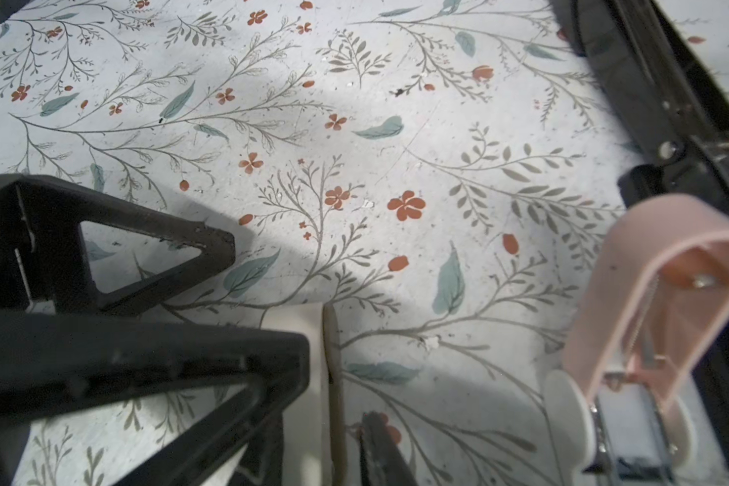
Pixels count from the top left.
- how much do i slide the jaws over and up or down so they're lined up on the small pink stapler
- Correction is 0.082 meters right and 0.050 meters up.
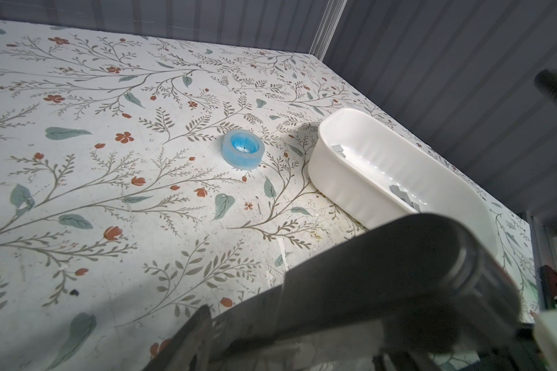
- how much do i slide the jaws over and up or down so they're lined up on the translucent blue tape roll
- Correction is 0.057 meters left and 0.011 meters up.
